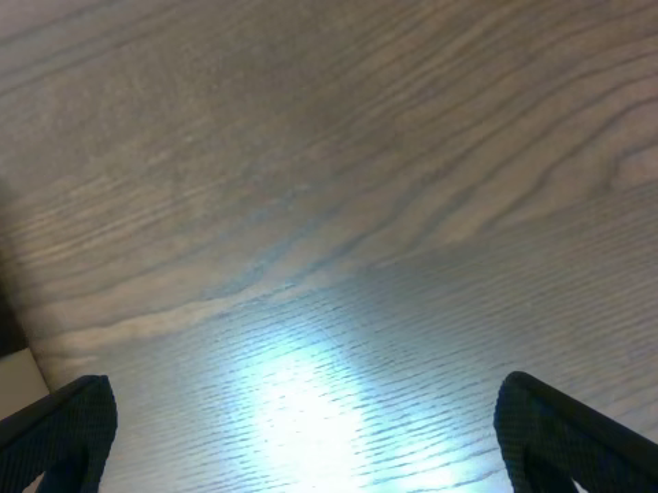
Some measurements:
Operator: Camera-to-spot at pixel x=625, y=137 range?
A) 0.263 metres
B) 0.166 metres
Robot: A
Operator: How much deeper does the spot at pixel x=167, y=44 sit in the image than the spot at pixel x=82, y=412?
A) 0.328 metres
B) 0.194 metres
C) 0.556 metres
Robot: B
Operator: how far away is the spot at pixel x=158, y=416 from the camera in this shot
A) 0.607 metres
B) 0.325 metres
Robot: B
